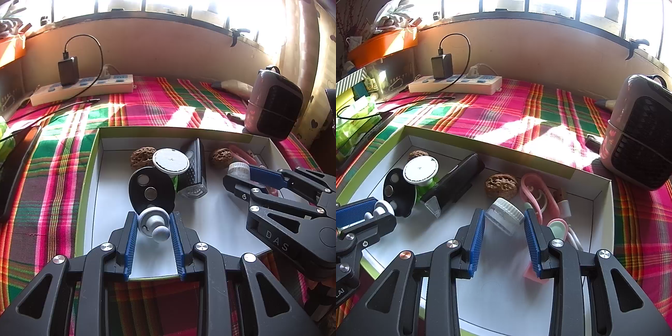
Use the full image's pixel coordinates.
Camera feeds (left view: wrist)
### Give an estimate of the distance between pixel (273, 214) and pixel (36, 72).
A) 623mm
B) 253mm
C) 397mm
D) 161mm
A

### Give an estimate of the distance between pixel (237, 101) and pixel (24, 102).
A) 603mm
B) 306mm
A

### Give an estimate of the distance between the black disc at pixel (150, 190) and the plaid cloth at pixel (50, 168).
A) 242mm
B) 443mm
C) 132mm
C

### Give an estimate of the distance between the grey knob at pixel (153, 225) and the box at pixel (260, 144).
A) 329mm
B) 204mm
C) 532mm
B

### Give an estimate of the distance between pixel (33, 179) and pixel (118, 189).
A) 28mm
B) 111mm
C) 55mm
B

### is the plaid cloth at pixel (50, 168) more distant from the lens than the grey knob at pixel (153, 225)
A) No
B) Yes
B

